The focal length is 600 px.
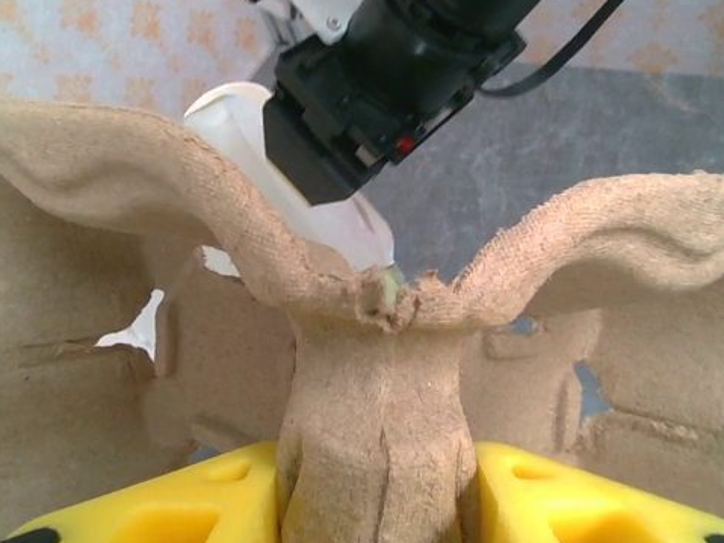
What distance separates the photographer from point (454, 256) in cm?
60.9

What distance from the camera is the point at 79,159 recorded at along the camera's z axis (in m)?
0.087

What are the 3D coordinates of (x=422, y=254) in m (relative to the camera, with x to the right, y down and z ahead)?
(0.063, -0.018, 0.621)

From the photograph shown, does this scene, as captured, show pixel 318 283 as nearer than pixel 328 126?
Yes

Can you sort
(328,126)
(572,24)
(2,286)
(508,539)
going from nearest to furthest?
(508,539), (2,286), (328,126), (572,24)

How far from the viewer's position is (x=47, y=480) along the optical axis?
127 millimetres

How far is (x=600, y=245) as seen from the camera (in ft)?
0.275

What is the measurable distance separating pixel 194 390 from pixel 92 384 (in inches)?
0.87

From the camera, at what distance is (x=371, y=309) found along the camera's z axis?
0.244ft

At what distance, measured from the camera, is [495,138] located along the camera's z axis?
27.03 inches

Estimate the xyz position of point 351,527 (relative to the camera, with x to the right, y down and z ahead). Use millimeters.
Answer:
(-1, 30, 71)

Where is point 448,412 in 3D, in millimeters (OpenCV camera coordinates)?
(11, 18, 78)

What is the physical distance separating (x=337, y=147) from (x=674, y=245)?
19.7 centimetres

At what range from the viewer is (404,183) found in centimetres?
68.5

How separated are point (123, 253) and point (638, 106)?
671 millimetres

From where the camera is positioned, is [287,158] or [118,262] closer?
[118,262]

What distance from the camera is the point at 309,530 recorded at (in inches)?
2.90

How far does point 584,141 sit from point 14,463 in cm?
64.1

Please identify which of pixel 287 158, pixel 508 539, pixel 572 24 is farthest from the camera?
pixel 572 24

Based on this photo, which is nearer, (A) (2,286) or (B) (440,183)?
(A) (2,286)

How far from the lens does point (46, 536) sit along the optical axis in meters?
0.064

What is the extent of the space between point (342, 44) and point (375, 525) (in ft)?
0.745

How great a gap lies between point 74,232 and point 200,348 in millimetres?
36
